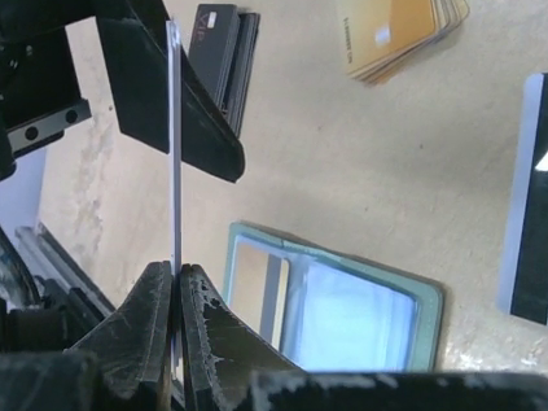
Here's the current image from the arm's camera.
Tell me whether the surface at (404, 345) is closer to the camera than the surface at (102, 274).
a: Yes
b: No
a
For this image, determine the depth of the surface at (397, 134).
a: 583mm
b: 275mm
b
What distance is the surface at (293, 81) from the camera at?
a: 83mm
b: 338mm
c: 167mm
b
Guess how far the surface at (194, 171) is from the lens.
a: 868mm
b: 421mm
b
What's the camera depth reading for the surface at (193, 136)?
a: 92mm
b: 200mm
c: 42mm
b
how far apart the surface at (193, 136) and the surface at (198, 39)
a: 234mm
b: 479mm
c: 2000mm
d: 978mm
a
